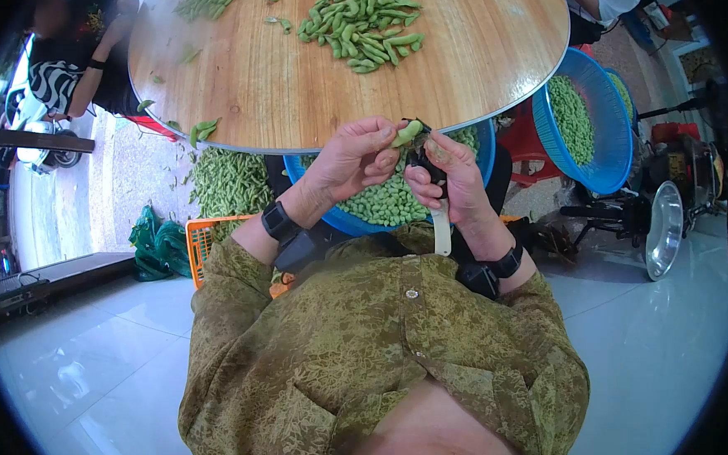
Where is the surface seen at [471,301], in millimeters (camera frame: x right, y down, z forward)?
(112, 77, 241)

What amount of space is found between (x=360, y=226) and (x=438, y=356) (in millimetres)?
332

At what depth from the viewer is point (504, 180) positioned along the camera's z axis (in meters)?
0.595

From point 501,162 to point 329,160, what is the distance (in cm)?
50.8

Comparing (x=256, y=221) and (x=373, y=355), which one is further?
(x=256, y=221)

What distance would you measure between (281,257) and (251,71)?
0.952 ft

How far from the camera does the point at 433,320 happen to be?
220 mm

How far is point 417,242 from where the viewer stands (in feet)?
1.362

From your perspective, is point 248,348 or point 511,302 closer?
point 248,348

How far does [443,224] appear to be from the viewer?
0.307m

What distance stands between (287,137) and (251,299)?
22.2 centimetres

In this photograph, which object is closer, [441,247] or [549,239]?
[441,247]

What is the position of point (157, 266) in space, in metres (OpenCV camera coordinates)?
(-1.135, 0.231, 1.051)

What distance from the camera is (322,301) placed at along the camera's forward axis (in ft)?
0.771

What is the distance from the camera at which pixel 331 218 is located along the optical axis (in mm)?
477

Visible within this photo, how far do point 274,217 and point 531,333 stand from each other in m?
0.325

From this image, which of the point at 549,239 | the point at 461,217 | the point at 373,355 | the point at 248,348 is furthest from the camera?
the point at 549,239

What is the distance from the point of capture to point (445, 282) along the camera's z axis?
26.2 centimetres

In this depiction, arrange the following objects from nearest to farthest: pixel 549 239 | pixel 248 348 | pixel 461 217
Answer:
pixel 248 348, pixel 461 217, pixel 549 239

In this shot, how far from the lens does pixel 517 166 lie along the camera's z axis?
1.029 m

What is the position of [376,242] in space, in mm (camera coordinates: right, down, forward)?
(21, 25, 415)

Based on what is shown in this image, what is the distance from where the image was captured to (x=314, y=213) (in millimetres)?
313

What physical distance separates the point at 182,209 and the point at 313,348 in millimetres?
1336
